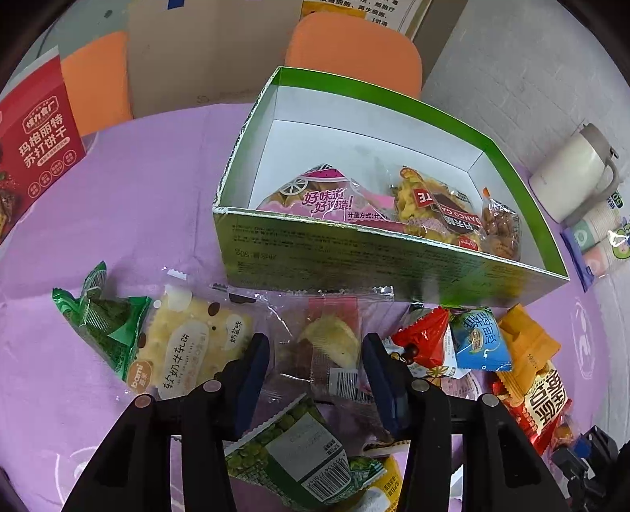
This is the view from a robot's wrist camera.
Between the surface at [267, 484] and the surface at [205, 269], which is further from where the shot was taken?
The surface at [205, 269] is further.
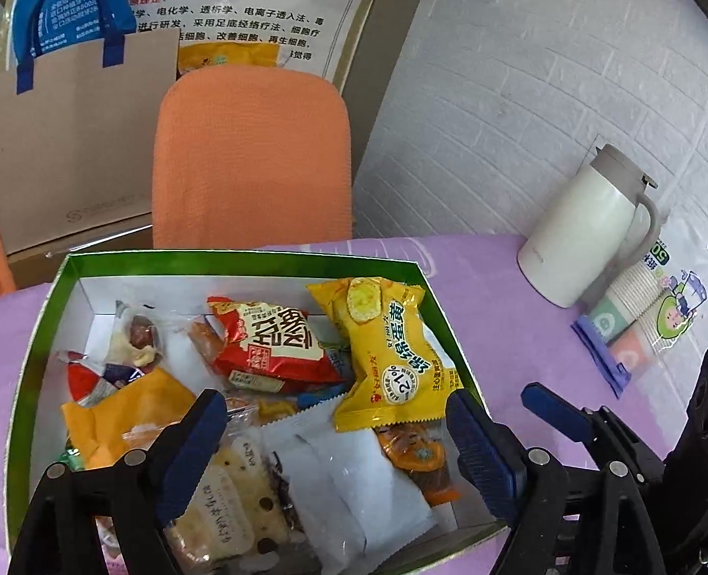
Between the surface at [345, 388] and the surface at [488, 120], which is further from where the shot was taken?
The surface at [488, 120] is further.
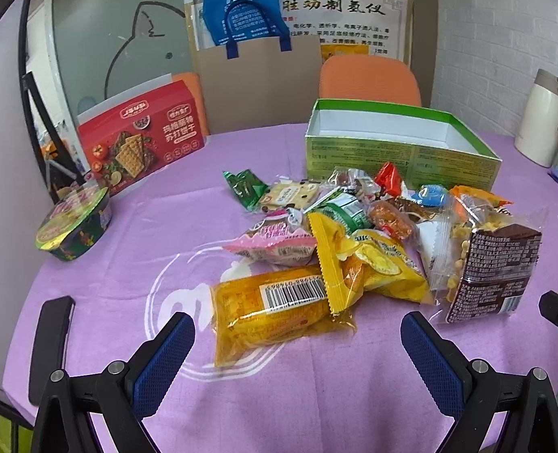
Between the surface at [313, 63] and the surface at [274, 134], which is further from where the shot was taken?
The surface at [313, 63] is further.
